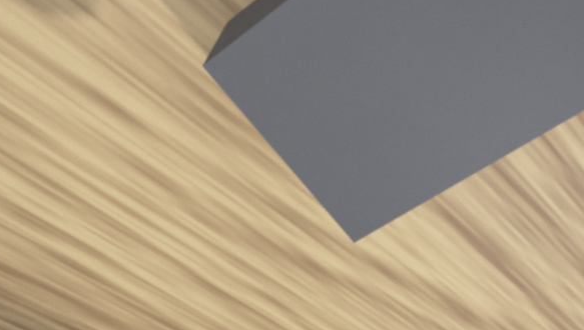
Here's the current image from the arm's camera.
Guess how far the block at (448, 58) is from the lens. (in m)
approx. 0.098 m
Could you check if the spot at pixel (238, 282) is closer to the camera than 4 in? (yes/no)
no
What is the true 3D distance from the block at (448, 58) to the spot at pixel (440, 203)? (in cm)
approx. 8.8 cm
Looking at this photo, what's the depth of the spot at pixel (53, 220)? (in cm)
approx. 17.5 cm
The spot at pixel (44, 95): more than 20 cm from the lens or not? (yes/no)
no
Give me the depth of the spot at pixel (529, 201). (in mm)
approx. 173 mm
